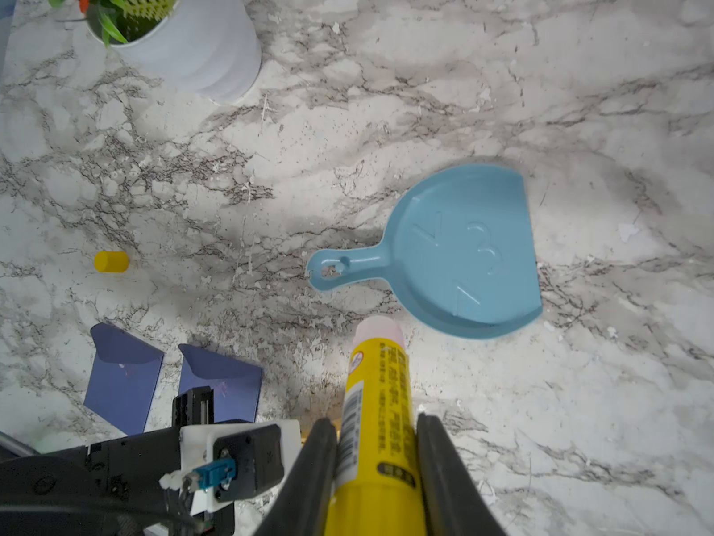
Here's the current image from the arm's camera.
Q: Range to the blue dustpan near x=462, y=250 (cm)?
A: 27.9
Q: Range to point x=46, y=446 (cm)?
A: 43.6
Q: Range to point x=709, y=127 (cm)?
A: 22.8
